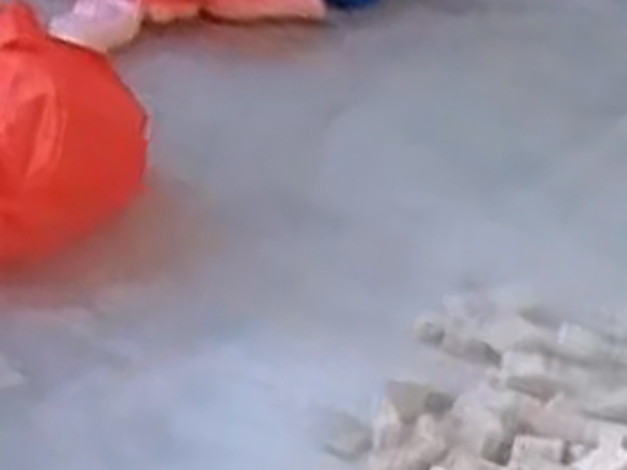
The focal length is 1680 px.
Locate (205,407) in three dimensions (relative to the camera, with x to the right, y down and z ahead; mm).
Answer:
(-37, 59, 575)

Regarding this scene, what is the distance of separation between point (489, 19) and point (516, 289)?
0.217 meters

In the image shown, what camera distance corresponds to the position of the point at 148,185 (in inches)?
26.21

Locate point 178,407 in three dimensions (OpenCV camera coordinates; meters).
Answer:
(-0.046, 0.059, 0.574)

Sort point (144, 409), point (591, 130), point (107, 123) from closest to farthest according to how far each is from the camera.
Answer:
point (144, 409)
point (107, 123)
point (591, 130)

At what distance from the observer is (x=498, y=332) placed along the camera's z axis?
0.619 metres

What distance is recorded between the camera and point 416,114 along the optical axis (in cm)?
73.4

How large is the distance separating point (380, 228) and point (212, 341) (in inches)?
3.82

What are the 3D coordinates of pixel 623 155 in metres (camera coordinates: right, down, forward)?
(0.130, -0.033, 0.729)

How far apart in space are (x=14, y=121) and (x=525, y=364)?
0.669ft

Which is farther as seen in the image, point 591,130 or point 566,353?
point 591,130

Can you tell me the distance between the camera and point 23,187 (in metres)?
0.603

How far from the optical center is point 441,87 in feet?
2.483

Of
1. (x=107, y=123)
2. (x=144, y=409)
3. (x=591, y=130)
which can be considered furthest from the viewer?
(x=591, y=130)

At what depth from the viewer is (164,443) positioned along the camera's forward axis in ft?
1.827

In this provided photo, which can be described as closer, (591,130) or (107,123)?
(107,123)

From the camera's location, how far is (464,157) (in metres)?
0.712

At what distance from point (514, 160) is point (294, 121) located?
0.093 meters

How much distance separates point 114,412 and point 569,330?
16.9 cm

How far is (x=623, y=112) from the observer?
76.1 centimetres

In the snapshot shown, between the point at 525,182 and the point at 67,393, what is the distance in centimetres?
22.9

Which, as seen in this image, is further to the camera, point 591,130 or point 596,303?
point 591,130

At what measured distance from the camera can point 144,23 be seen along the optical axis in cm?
77.3
